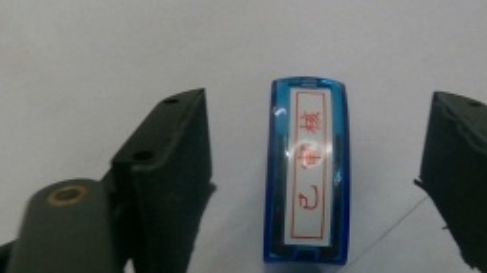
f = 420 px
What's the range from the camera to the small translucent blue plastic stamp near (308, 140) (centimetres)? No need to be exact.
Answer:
10
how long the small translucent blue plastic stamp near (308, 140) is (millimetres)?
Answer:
45
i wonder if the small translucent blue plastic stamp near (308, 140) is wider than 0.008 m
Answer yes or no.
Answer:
Yes.
